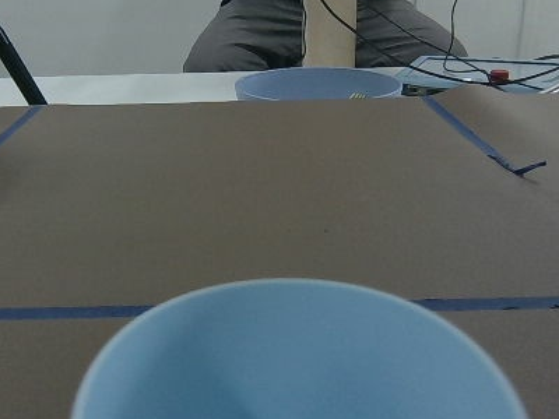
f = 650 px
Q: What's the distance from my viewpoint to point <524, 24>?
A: 2563 mm
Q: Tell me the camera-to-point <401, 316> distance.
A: 186 mm
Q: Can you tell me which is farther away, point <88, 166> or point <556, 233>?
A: point <88, 166>
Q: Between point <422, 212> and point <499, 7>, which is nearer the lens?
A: point <422, 212>
